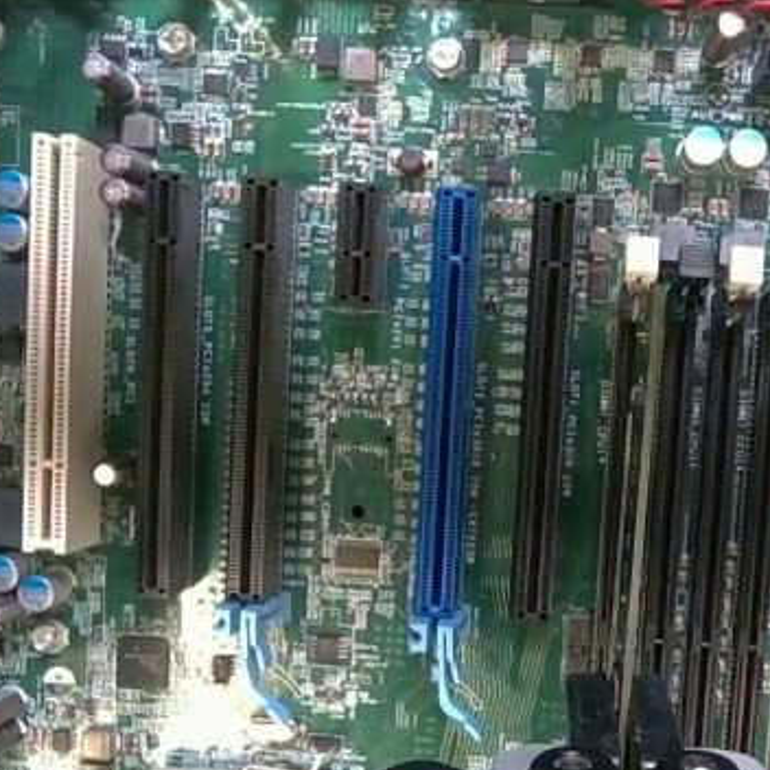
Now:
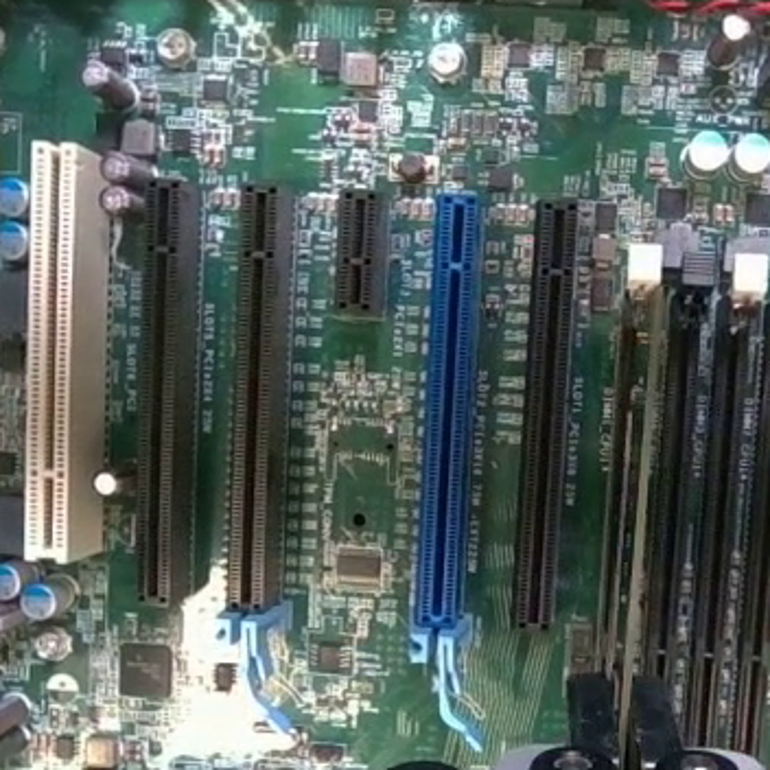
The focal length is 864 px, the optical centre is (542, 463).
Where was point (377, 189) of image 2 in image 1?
[376, 182]
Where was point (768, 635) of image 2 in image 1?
[764, 624]
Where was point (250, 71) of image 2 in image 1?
[249, 65]
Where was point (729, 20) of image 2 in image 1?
[724, 17]
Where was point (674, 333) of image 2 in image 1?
[671, 325]
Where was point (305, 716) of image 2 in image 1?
[303, 707]
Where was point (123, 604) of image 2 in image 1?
[121, 596]
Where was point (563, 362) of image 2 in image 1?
[561, 353]
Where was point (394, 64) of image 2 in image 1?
[393, 60]
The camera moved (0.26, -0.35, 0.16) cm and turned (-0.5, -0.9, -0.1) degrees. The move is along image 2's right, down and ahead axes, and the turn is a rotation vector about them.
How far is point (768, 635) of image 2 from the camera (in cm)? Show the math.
Same point in image 1: (764, 624)
Lens distortion: small
Without the rotation = (764, 624) rotated by (0.5, 0.9, 0.1) degrees = (778, 617)
Parallax in y = 617 - 635 = -18 px
Pixels from centre = 617 - 463 = 154 px
Depth = (focal length * move down - pixels from centre * move ahead) / parallax = (864 * (-0.35) - 154 * 0.16) / (-18) = (-302.4 - 24.64) / (-18) = -327.04 / (-18) = 18.2 cm
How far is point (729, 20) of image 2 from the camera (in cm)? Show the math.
Same point in image 1: (724, 17)
Lens distortion: small
Without the rotation = (724, 17) rotated by (0.5, 0.9, 0.1) degrees = (740, 6)
Parallax in y = 6 - 20 = -14 px
Pixels from centre = 6 - 463 = -457 px
Depth = (focal length * move down - pixels from centre * move ahead) / parallax = (864 * (-0.35) - (-457) * 0.16) / (-14) = (-302.4 - (-73.12)) / (-14) = -229.28 / (-14) = 16.4 cm
